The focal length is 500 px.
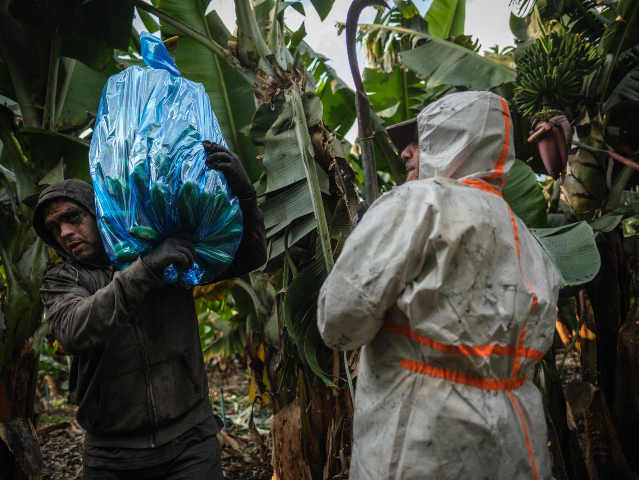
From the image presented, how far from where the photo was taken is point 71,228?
1851mm

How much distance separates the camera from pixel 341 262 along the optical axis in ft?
4.12

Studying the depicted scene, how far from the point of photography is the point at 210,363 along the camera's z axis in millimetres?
8368

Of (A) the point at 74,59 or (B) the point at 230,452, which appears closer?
(A) the point at 74,59

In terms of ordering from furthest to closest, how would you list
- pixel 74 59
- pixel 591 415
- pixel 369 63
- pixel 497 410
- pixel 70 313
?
pixel 369 63, pixel 74 59, pixel 591 415, pixel 70 313, pixel 497 410

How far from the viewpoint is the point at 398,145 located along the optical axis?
75.9 inches

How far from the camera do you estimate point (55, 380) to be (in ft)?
28.8

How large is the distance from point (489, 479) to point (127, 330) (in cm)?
125

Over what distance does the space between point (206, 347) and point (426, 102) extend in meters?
3.84

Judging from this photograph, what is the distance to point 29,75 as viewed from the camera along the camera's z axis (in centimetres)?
339

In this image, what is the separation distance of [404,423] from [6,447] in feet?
9.22

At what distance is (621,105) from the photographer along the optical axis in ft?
11.4

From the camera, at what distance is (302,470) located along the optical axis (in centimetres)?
278

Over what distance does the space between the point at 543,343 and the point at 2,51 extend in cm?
361

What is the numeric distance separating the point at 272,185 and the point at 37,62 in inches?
75.9

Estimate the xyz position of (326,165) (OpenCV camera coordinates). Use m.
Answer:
(0.04, -0.40, 2.71)

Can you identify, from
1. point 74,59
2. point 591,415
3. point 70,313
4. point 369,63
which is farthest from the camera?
point 369,63

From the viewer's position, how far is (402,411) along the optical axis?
124 centimetres

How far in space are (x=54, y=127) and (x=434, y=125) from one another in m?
3.08

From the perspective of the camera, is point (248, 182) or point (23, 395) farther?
point (23, 395)

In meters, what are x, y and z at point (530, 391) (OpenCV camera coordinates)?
(0.59, 0.42, 1.41)

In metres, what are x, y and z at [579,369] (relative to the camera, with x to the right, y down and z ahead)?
(3.05, 1.52, 5.94)

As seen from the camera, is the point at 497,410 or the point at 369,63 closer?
the point at 497,410
